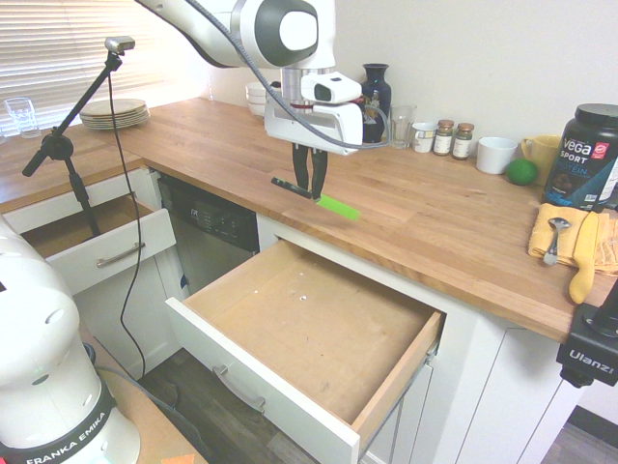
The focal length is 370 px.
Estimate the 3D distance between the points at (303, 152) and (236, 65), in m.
0.184
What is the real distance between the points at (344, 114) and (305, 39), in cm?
11.4
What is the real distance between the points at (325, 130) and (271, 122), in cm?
12.9
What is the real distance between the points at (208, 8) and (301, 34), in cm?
13.8
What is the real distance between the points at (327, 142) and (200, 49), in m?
0.231
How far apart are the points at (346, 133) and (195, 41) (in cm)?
25.3
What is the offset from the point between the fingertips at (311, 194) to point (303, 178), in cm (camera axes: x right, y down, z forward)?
-1.4, -2.9, -1.5
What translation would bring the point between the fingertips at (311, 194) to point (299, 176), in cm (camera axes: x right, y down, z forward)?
-2.1, -3.2, -1.3
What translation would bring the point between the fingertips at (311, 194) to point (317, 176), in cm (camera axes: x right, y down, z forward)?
1.0, -2.8, -4.2
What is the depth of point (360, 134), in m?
0.581
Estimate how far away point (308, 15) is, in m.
0.484
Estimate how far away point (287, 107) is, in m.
0.630
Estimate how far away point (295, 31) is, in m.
0.478
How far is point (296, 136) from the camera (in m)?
0.638
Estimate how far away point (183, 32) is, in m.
0.518
